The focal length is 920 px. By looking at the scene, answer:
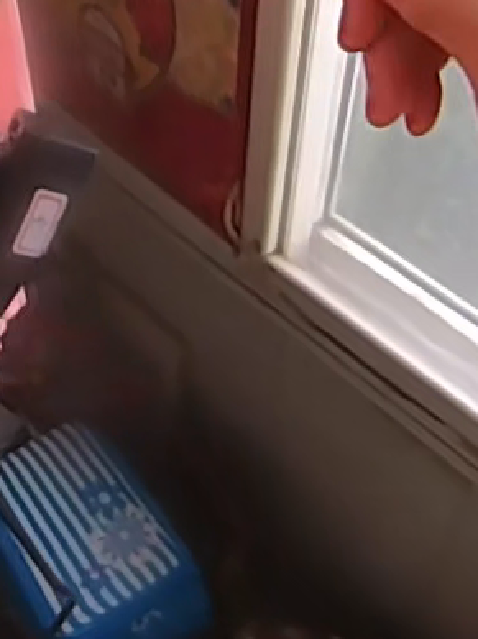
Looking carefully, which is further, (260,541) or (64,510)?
(260,541)

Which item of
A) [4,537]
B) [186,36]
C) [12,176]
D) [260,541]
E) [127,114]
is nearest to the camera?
[12,176]

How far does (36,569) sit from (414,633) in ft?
1.66

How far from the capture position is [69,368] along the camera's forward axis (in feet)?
4.75

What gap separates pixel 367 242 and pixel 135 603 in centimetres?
54.1

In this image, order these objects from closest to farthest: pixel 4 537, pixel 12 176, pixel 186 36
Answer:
pixel 12 176
pixel 186 36
pixel 4 537

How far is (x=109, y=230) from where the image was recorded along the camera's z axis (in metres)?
1.37

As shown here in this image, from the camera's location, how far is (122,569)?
1.18 m

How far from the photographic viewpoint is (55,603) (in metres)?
1.15

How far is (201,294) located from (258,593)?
0.47 meters

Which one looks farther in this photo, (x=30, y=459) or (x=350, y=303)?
(x=30, y=459)

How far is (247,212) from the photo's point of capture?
3.297 feet

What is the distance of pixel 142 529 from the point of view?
47.77 inches

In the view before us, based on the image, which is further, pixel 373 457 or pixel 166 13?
pixel 373 457

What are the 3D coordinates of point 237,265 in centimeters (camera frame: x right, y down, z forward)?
(-0.3, -6.2, 108.2)

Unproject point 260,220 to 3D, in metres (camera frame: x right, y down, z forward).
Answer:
(0.021, -0.104, 0.991)

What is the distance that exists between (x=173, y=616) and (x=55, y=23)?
0.76 metres

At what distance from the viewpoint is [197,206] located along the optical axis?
1.08 meters

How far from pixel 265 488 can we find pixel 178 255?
370 mm

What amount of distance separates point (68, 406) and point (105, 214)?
0.32m

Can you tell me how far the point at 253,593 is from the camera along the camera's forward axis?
1.41m

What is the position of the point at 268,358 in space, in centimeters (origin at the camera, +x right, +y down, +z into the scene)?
(3.9, 5.5, 127.7)

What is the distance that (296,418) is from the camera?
1.28 m
